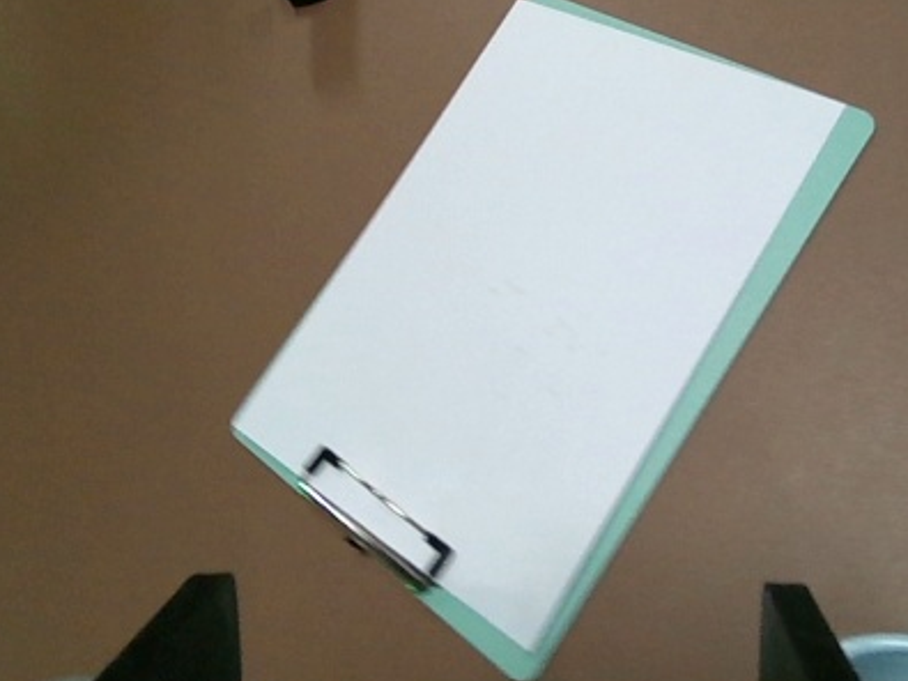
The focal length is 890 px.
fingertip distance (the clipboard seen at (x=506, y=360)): 0.284 metres
